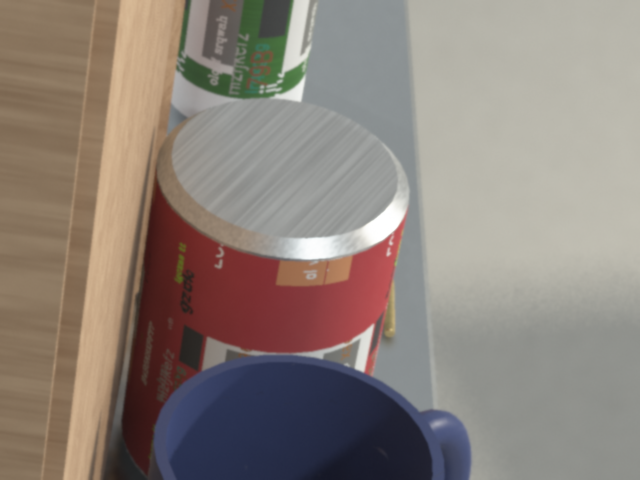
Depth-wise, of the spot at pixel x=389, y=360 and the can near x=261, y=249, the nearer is the can near x=261, y=249.
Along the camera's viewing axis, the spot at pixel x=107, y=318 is 0.64 m out.
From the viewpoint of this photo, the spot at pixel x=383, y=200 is 0.78 m away.
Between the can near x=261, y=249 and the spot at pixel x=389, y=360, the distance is 0.15 m.
